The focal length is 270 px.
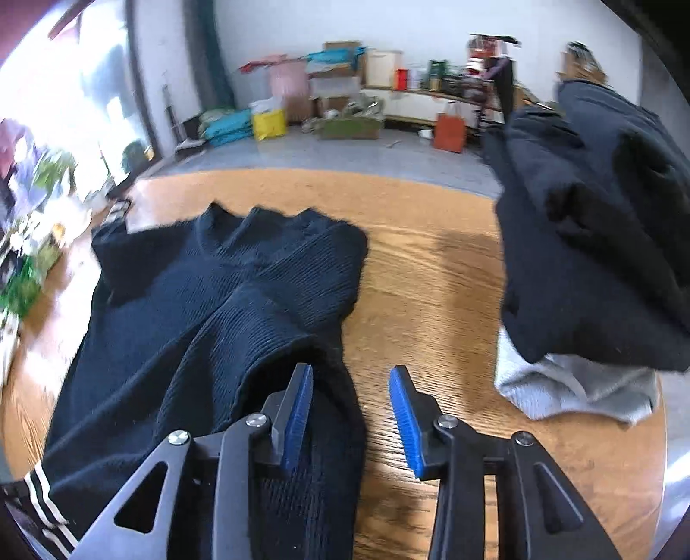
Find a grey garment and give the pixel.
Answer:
[574,388]

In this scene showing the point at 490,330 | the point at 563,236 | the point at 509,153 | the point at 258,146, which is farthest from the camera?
the point at 258,146

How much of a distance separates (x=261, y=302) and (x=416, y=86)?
226.9 centimetres

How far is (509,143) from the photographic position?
142 mm

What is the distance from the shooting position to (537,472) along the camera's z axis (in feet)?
0.154

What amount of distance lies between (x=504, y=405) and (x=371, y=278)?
0.154m

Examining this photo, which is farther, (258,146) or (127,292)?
(258,146)

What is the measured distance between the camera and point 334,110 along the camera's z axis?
5.483 feet

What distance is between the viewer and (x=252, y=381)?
0.137 metres

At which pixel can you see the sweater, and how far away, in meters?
(194, 302), 0.210 meters

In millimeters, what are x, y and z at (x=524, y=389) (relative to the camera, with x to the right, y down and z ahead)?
(123, 62, 146)

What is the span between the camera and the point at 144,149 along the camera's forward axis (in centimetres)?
172.1

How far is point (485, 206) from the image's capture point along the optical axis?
325 millimetres

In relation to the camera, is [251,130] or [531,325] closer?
[531,325]

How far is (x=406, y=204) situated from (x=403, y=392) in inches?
11.08

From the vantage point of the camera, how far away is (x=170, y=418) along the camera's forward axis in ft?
0.407

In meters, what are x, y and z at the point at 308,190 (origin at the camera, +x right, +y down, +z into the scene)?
(-0.054, -0.154, 0.348)

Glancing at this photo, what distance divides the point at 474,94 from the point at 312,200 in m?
1.770

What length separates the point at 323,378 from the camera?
0.145 meters
